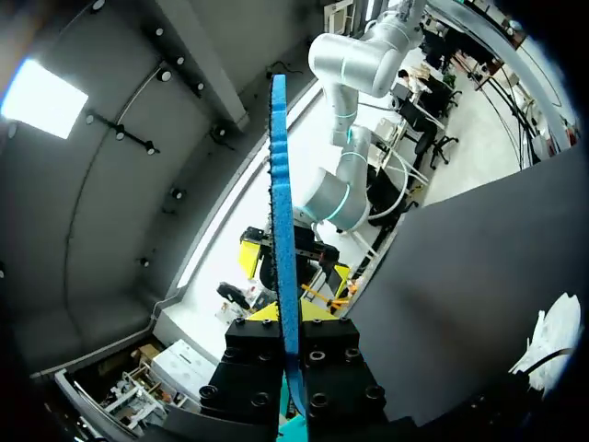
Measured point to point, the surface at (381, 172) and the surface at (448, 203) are 1.79 m apart.
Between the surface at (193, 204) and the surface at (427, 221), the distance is 3.29 m.
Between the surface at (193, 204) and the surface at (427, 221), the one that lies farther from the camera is the surface at (193, 204).
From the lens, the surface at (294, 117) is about 3.14 m away.
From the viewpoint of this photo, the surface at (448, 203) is 0.52 m away.
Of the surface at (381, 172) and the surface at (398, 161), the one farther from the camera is the surface at (398, 161).
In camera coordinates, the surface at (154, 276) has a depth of 2.98 m.
